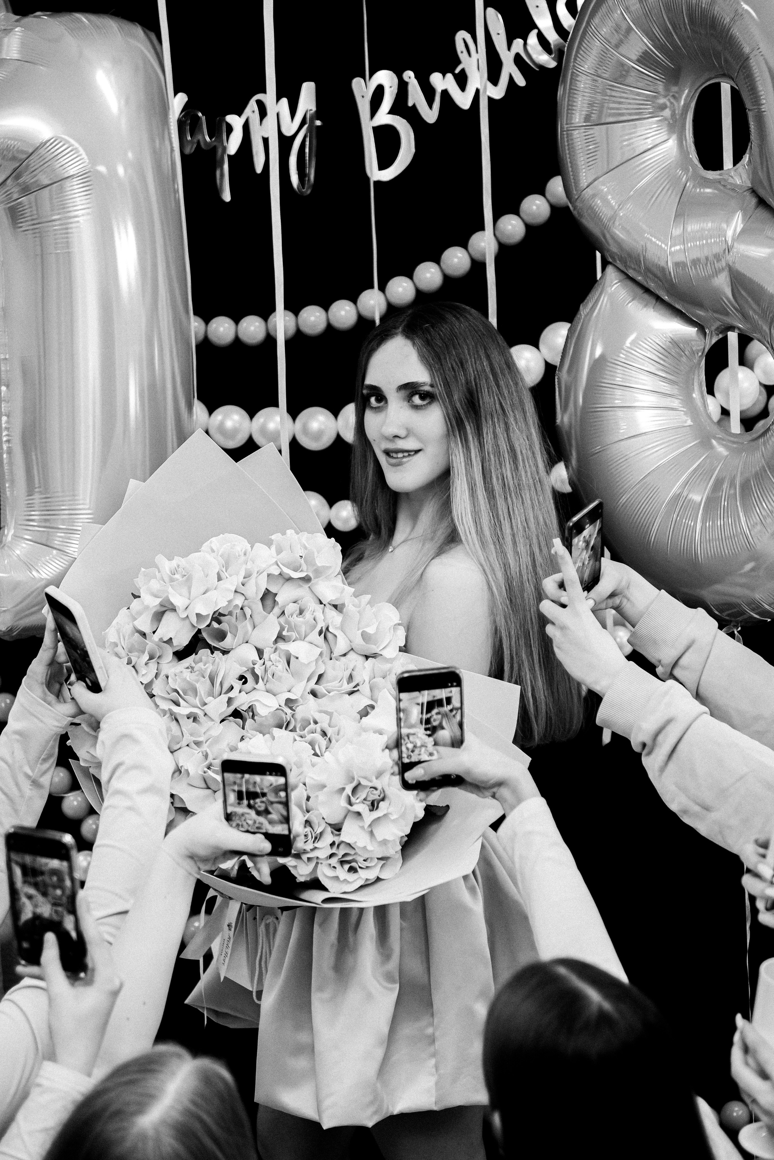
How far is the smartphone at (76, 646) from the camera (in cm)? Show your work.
Edge pixels: (57, 587), (97, 693)
Real size across the line of sight ≈ 13.0 cm
Size in the image = √((97 − 57)² + (693 − 587)²) = 113 px
Focal length ≈ 2000 px
Depth = focal length × real size ÷ size in the image = 2000 × 13.0 ÷ 113 = 230.1 cm
